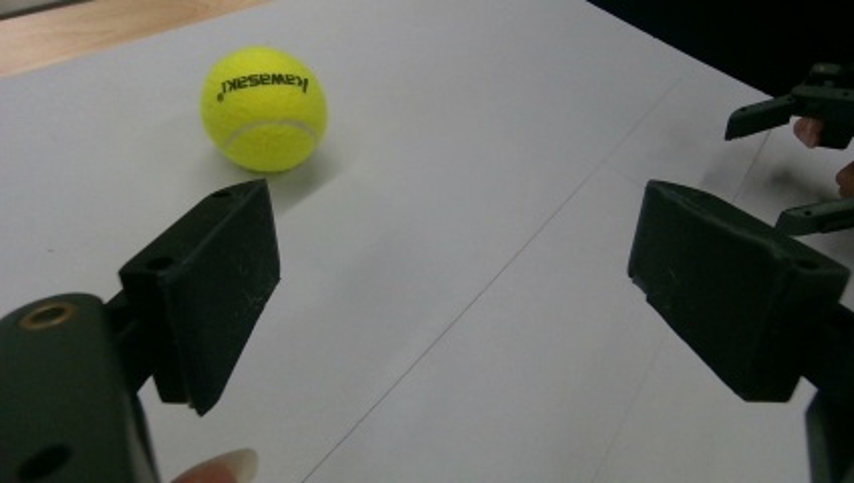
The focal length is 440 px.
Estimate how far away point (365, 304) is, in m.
0.221
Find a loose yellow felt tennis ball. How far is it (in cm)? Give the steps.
Location: (262, 105)
Endpoints: (221, 150), (305, 66)
Size in pixels = √((305 − 221)² + (150 − 66)²) = 119 px
True size ≈ 6.2 cm
Distance = focal length × true size ÷ size in pixels = 440 × 6.2 ÷ 119 = 22.9 cm
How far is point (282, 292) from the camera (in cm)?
21.7
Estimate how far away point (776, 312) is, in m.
0.067
